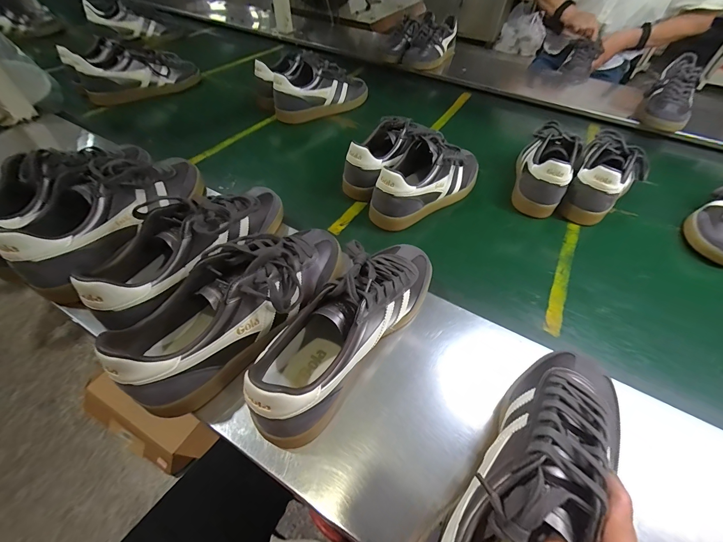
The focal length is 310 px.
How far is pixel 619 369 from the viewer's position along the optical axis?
383 mm

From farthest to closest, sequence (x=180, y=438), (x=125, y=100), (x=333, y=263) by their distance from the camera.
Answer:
(x=180, y=438) > (x=125, y=100) > (x=333, y=263)

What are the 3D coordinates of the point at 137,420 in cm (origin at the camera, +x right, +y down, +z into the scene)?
(-64.7, 43.0, 89.0)

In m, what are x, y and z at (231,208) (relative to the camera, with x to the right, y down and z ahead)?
(-0.164, -0.079, 0.388)

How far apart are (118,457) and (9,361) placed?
23.77 inches

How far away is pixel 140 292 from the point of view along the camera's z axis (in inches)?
11.88

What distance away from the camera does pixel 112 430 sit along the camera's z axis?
946 mm

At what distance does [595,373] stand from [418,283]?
0.194 meters

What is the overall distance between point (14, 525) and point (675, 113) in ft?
6.389

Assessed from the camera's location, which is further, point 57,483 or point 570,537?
point 57,483

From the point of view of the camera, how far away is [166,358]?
0.843 feet

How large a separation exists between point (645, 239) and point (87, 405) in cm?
152.8

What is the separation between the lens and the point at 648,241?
550 mm

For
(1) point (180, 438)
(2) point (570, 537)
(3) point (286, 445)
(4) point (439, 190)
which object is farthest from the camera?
(1) point (180, 438)

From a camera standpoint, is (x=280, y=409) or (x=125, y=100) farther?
(x=125, y=100)

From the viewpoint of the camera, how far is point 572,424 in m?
0.254

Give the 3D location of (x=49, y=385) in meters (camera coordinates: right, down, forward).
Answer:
(-1.049, 0.386, 1.038)

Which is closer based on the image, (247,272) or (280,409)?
(280,409)

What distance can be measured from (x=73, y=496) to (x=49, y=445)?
185 millimetres

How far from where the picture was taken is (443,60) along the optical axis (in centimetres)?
100.8

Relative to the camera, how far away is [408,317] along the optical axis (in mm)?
374

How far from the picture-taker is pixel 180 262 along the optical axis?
0.335m

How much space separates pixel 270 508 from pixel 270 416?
0.283 m
